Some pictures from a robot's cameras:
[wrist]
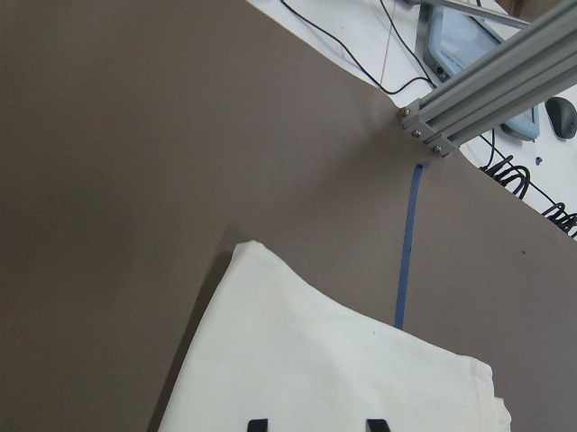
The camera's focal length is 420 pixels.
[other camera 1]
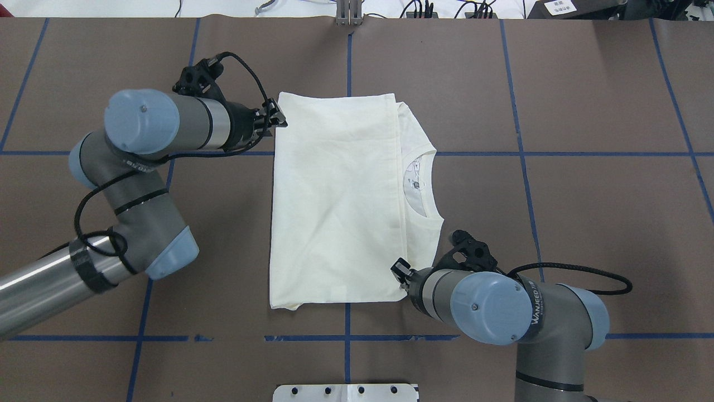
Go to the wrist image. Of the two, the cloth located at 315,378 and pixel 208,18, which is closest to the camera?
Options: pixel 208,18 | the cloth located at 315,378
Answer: the cloth located at 315,378
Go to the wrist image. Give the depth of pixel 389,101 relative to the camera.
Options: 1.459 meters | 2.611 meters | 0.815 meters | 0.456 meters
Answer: 0.456 meters
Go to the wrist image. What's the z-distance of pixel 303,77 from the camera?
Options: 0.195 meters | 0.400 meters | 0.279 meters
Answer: 0.400 meters
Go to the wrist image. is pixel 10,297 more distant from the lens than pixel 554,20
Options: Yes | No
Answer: No
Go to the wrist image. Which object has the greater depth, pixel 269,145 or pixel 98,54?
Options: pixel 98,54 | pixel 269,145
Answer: pixel 269,145
